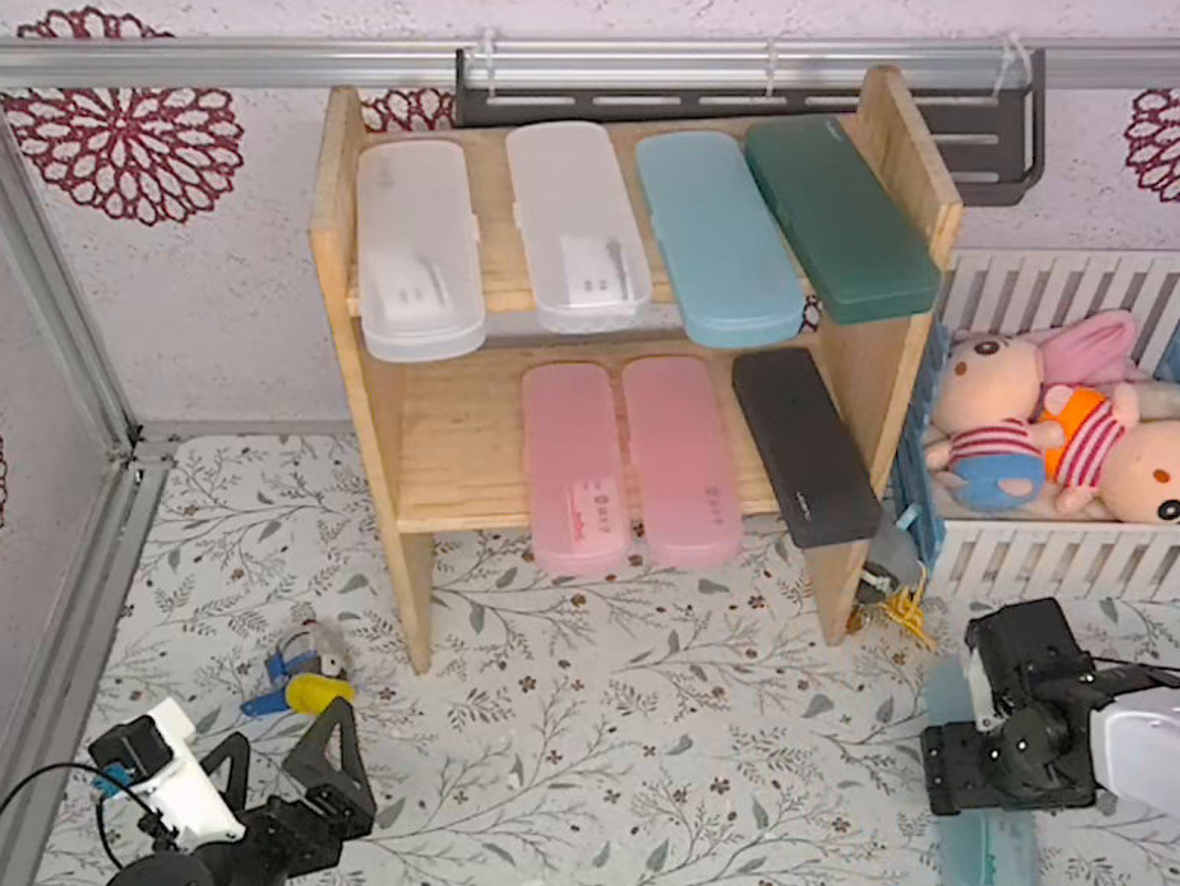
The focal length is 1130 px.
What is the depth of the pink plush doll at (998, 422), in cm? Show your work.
Physical span ≈ 16.9 cm
Edges: (998, 335), (998, 509)
Span in pixels = 509 − 335 = 174 px
Depth = focal length × physical span / span in pixels = 1130 × 16.9 / 174 = 109.8 cm
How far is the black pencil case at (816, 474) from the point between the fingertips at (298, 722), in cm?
43.1
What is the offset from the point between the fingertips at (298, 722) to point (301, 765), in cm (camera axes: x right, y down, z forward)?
2.8, 0.8, -9.7
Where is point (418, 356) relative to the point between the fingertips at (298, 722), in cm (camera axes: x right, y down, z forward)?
9.2, -23.3, -7.1
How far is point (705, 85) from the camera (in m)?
0.954
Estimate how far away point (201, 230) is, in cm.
108.3
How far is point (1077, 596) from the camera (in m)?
1.086
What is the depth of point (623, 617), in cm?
108.4
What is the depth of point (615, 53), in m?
0.942
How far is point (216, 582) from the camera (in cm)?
110.9
